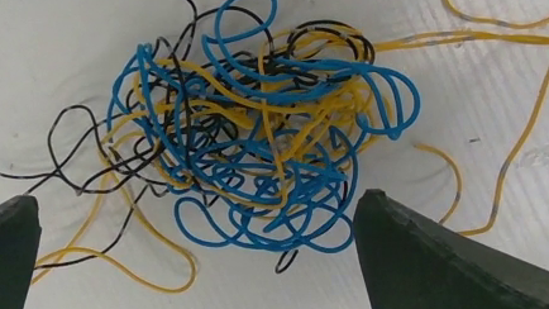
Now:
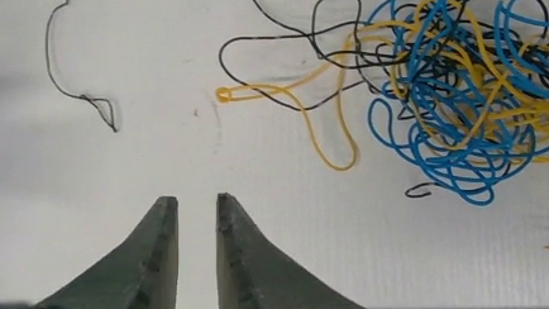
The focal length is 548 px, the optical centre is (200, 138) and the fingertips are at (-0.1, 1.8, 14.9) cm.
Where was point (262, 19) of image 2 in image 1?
[1, 182]
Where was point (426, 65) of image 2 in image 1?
[190, 136]
